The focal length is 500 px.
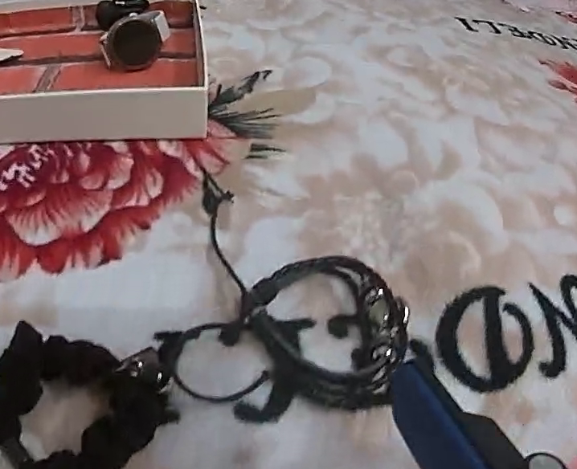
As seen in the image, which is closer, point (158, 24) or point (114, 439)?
point (114, 439)

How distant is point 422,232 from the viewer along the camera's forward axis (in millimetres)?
245

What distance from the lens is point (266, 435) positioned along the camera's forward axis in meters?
0.157

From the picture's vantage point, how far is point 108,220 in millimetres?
234

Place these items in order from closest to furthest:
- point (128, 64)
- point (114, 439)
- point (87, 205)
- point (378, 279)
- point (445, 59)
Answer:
point (114, 439)
point (378, 279)
point (87, 205)
point (128, 64)
point (445, 59)

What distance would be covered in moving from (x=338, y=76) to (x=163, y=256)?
0.229 meters

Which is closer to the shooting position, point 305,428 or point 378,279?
point 305,428

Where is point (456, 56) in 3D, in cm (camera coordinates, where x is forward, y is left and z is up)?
(44.9, -17.3, 17.0)

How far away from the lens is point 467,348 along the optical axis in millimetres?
195

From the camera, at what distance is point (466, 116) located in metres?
0.349

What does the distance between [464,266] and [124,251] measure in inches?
6.33

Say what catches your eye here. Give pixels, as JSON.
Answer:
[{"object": "black cord bracelet", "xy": [327, 334]}, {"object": "black scrunchie", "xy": [77, 427]}]

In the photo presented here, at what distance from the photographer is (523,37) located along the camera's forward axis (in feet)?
1.835

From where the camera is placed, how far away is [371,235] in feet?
0.804

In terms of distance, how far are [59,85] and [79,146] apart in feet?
0.305

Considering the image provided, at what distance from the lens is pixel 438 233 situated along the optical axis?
0.806 ft

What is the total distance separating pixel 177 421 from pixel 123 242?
0.098 meters

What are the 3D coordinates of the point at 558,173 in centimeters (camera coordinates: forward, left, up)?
(30.7, -19.0, 3.9)
